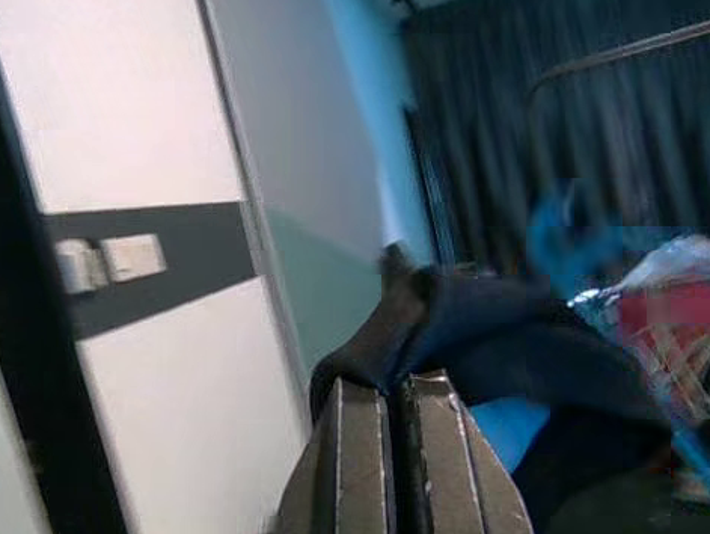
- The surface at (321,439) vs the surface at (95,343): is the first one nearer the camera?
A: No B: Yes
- B
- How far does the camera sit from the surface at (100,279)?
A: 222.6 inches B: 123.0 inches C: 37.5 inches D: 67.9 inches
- C
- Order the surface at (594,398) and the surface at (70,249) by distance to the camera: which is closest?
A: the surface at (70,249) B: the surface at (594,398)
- B
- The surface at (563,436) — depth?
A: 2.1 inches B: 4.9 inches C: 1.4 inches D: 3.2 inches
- B
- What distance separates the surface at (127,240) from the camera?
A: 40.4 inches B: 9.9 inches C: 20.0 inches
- A
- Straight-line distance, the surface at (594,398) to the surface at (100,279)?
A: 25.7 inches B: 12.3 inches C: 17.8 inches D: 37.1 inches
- D
